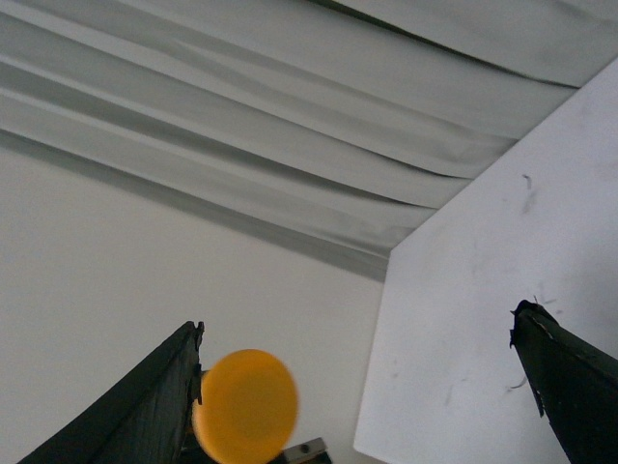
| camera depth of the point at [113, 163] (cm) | 87.6 |
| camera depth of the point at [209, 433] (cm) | 12.0 |
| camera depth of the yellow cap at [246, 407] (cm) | 12.5 |
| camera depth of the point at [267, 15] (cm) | 45.0 |
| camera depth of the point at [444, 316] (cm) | 63.6 |
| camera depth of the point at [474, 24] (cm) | 41.0 |
